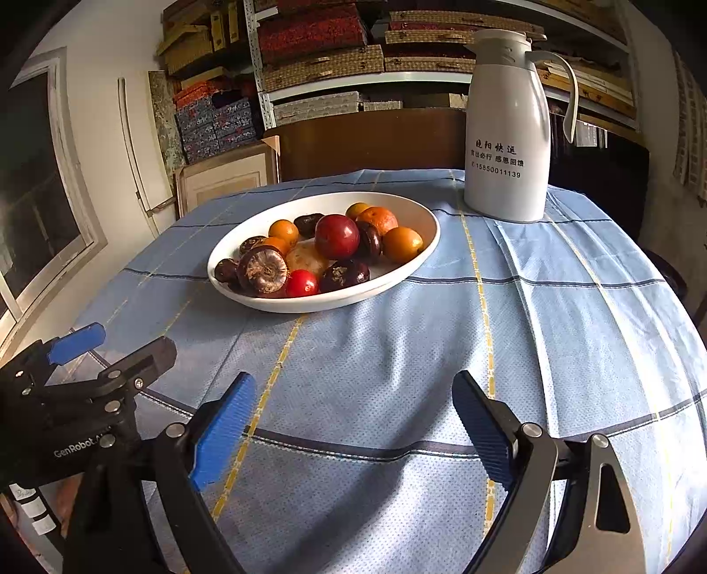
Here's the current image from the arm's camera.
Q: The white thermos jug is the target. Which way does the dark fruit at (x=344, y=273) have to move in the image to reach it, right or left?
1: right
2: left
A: 1
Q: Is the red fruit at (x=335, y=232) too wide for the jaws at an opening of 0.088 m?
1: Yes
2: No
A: 2
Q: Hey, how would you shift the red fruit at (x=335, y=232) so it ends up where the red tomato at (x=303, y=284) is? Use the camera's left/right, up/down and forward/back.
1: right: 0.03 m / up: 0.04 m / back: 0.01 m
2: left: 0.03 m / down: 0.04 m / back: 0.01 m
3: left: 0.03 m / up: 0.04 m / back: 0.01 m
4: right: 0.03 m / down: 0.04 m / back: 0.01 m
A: 2
